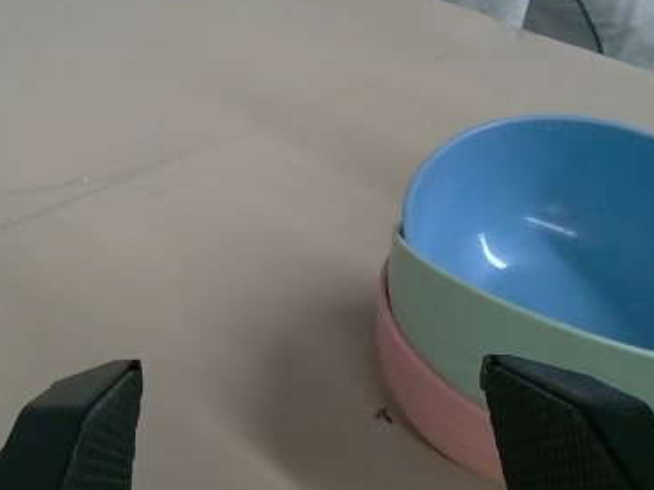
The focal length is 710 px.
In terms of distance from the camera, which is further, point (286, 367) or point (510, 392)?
point (286, 367)

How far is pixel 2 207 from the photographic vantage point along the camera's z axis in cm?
36.3

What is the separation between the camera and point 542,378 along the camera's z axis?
89 mm

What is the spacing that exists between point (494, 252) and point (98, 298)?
17.9 centimetres

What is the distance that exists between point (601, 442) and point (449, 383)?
0.573 feet

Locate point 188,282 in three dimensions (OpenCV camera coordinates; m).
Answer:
(-0.067, 0.018, 0.340)

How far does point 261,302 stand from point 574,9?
80.5cm

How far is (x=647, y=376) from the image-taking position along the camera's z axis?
21.1 centimetres

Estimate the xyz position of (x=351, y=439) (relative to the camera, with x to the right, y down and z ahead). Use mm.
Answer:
(10, 77, 276)

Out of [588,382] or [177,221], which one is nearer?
[588,382]

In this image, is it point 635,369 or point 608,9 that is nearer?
point 635,369

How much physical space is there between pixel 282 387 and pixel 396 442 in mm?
52

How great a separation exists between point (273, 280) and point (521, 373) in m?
0.263

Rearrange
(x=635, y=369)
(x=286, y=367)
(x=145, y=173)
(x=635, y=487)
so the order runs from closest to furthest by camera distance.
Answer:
(x=635, y=487)
(x=635, y=369)
(x=286, y=367)
(x=145, y=173)

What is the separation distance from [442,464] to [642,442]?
21.2cm

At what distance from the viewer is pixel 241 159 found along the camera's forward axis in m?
0.451

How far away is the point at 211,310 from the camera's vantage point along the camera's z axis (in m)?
0.325

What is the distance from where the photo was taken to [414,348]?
0.835 ft

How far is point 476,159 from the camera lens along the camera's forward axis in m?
0.305

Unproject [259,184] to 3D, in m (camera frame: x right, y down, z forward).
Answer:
(-0.041, -0.036, 0.429)

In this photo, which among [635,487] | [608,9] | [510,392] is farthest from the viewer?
[608,9]

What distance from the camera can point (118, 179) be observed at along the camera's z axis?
40.7 cm

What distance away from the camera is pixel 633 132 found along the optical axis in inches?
12.06
